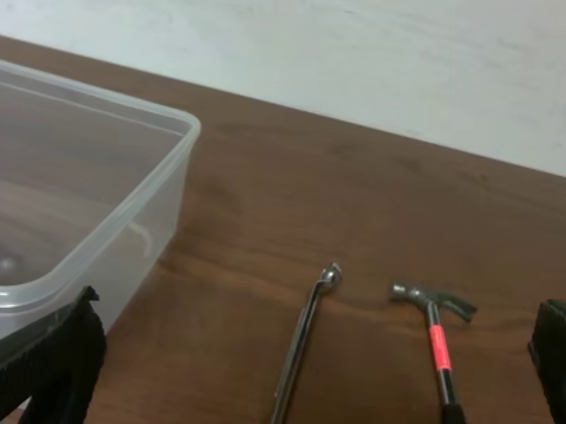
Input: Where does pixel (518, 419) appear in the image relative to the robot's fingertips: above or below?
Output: In the image, pixel (518, 419) is below the robot's fingertips.
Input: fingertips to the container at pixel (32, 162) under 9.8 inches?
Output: No.
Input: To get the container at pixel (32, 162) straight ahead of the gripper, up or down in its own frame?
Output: For pointing at the container at pixel (32, 162), the required vertical shift in the tool frame is down.
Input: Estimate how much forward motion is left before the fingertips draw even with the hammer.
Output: Still 8.2 inches.
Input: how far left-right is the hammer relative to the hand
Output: 3.3 inches to the right to line up with the hammer.
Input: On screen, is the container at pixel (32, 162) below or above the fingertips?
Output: The container at pixel (32, 162) appears above the fingertips in the image.
